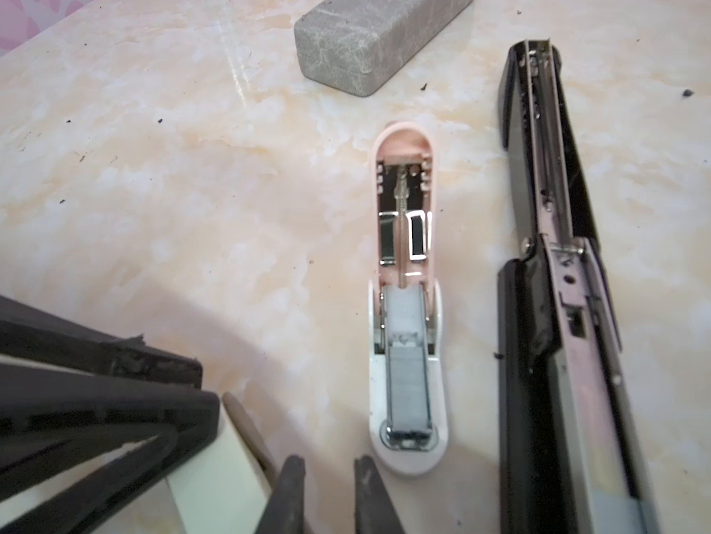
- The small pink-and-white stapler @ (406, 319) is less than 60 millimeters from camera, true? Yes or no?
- No.
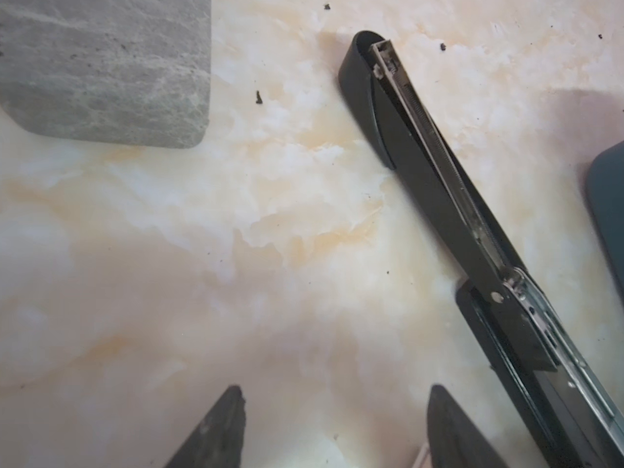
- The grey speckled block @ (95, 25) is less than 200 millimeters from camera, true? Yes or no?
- Yes.
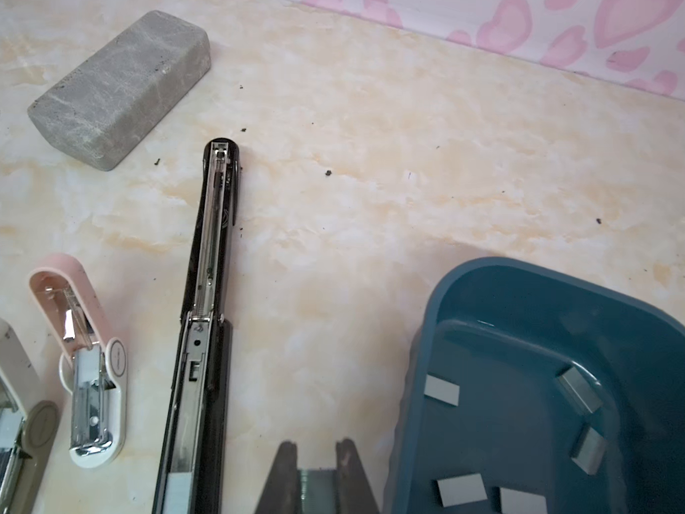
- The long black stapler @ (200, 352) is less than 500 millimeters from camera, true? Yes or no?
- Yes.
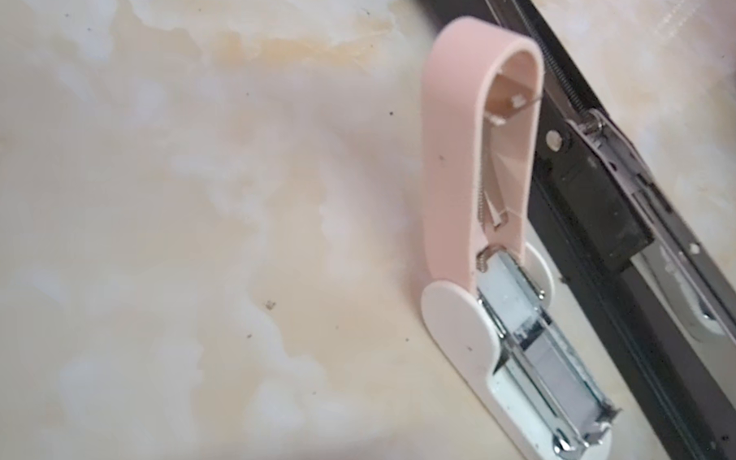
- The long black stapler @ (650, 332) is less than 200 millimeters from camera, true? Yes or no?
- Yes.
